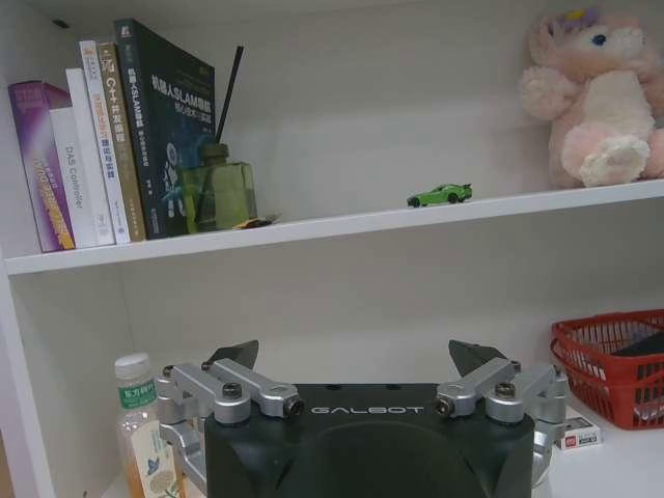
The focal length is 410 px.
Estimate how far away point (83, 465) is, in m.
0.534
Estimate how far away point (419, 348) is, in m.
0.715
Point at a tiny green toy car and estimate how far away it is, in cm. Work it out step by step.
Location: (448, 192)
Edges: (409, 197), (471, 191)
Span in the image = √((471 - 409)² + (197 - 191)²) = 62 px
Real span ≈ 7.7 cm
Depth = focal length · real span / span in the image = 410 · 7.7 / 62 = 50.9 cm
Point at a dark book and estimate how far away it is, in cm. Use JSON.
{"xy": [169, 83], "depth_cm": 53.8}
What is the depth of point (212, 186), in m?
0.553
